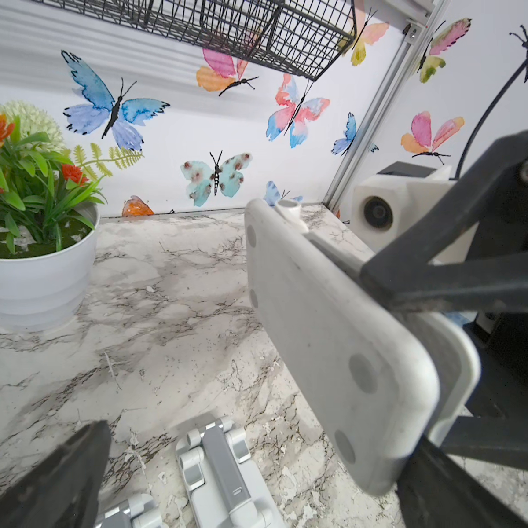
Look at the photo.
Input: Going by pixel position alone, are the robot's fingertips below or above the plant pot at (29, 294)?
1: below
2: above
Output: 1
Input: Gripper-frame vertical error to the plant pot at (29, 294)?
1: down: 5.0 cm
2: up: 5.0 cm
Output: 1
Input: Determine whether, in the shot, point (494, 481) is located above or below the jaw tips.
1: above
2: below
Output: 2
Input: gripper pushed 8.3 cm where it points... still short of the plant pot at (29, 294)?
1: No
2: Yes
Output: 2
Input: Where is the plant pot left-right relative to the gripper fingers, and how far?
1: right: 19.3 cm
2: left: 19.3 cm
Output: 2
